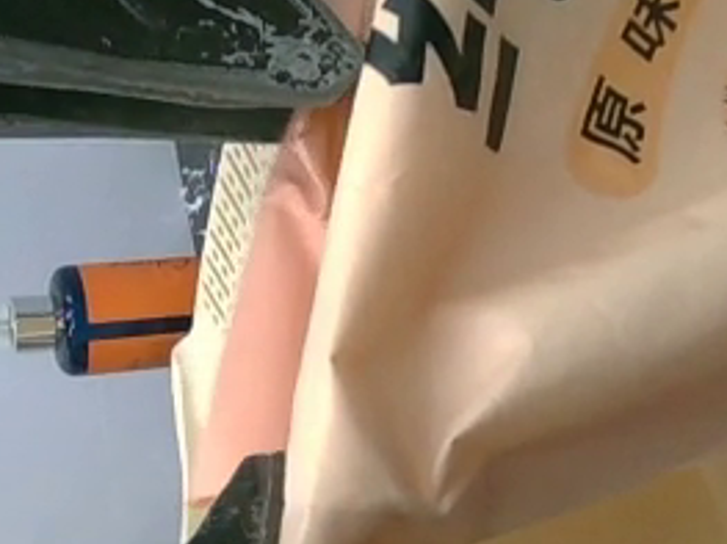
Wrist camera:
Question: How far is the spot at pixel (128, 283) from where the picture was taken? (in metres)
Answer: That's 0.524 m.

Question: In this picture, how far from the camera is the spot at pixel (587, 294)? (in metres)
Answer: The camera is 0.111 m from the spot at pixel (587, 294).

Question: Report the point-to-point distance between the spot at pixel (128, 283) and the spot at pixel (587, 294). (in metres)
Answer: It comes to 0.435 m.

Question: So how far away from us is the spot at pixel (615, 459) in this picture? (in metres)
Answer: It's 0.124 m away.

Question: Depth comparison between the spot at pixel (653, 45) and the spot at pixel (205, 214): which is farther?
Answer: Probably the spot at pixel (205, 214).

